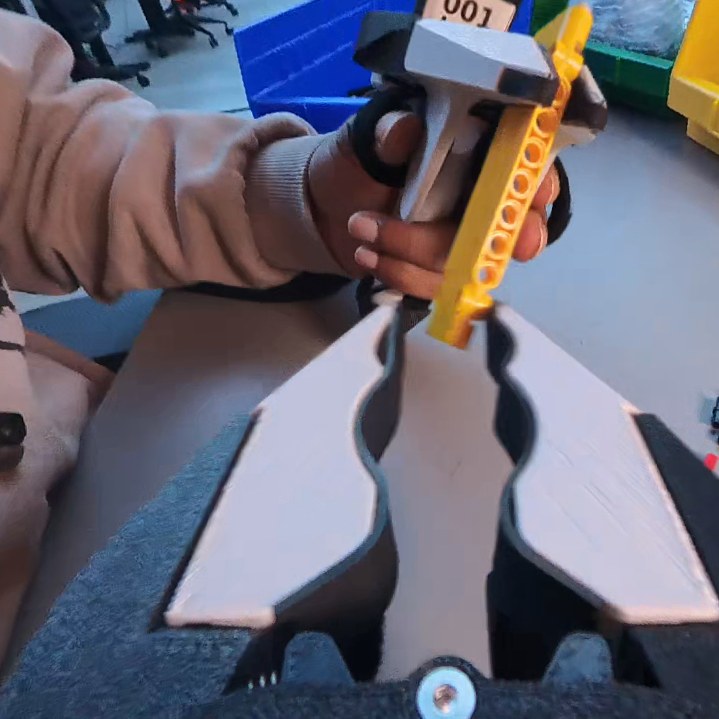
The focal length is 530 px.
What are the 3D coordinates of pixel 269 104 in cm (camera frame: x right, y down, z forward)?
(-7.5, -23.1, 49.9)

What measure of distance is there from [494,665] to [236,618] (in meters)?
0.14

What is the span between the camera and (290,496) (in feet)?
0.27

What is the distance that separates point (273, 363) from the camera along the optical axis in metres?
0.31

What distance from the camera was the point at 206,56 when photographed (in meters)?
4.05

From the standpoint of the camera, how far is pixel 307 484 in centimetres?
8.3

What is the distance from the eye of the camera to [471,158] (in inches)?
7.43

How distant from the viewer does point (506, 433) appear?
10.4 centimetres

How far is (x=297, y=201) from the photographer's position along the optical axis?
29.1cm

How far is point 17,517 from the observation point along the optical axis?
0.745ft

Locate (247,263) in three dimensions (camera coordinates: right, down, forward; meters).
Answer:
(-0.064, -0.059, 0.338)

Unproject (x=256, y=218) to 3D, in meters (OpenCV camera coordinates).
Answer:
(-0.056, -0.082, 0.325)

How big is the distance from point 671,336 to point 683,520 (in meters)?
0.22

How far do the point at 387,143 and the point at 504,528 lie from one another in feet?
0.48

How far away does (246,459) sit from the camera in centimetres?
8.9
